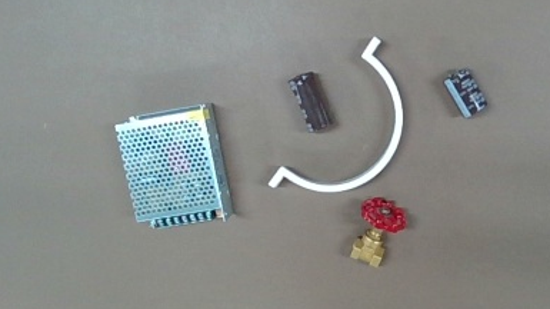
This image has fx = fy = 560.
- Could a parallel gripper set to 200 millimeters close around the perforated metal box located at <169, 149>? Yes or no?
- yes
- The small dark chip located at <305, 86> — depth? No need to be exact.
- 593 millimeters
